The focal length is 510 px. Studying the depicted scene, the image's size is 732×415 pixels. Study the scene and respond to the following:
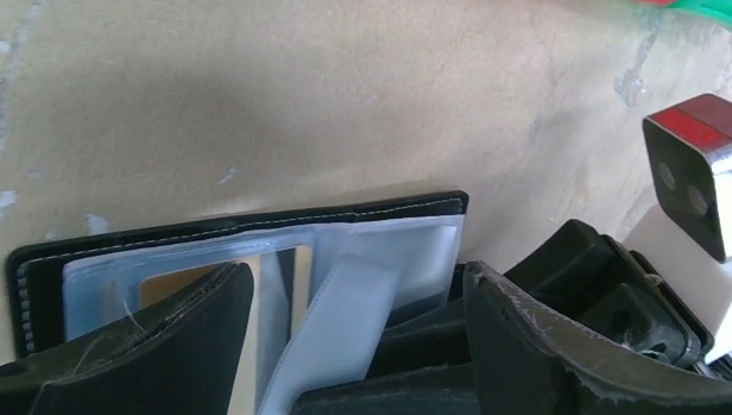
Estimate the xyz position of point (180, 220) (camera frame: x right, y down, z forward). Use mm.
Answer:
(-54, 4, 149)

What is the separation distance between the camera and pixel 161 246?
14.5 centimetres

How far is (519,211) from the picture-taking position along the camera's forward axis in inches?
10.10

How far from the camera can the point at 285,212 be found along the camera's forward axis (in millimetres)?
169

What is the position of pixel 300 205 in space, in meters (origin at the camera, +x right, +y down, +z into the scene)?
(-0.022, -0.001, 0.173)

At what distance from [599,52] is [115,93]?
22.2 centimetres

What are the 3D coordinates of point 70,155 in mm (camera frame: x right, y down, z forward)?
(-72, -13, 125)

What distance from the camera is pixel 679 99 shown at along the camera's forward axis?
0.324 m

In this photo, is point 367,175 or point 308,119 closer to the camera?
point 308,119

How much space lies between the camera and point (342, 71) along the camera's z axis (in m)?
0.163

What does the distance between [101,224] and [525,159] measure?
0.183 meters

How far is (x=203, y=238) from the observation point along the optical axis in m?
0.152

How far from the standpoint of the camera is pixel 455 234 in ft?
0.691

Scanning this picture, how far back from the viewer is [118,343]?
0.282ft

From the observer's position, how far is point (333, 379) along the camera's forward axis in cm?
18.0

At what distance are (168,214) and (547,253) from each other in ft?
0.433

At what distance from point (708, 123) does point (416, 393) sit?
12.3 centimetres

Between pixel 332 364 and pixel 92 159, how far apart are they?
100 mm

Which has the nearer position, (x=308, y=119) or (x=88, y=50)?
(x=88, y=50)

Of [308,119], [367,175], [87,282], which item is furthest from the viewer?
[367,175]

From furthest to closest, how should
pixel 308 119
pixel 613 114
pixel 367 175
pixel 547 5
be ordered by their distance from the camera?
1. pixel 613 114
2. pixel 547 5
3. pixel 367 175
4. pixel 308 119

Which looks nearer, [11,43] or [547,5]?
[11,43]

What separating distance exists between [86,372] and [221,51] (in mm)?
93
